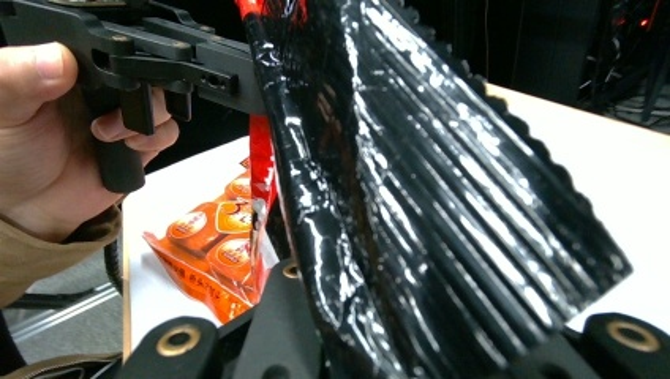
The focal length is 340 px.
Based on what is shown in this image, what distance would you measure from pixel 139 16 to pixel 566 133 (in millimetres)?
432

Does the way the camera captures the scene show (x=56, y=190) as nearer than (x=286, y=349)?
No

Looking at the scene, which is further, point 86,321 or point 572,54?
point 572,54

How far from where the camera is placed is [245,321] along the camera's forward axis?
0.252 feet

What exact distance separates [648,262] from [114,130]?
1.202 feet

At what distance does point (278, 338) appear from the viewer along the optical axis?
0.216ft

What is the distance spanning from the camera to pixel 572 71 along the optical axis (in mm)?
1385

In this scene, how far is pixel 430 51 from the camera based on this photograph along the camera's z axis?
67 millimetres

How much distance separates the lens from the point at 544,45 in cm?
137.2

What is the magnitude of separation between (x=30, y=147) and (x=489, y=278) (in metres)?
0.222

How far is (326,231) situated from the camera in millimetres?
66

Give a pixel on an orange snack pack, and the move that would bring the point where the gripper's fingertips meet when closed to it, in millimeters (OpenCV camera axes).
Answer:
[210, 247], offset (-121, 43, 201)

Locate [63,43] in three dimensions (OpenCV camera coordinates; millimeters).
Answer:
(-113, -62, 143)

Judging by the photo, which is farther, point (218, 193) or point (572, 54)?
point (572, 54)

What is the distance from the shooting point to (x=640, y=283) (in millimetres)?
239

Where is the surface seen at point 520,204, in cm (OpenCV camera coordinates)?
(2.9, 0.2, 5.4)

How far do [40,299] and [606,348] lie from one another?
1.700m

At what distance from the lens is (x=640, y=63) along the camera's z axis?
1496mm
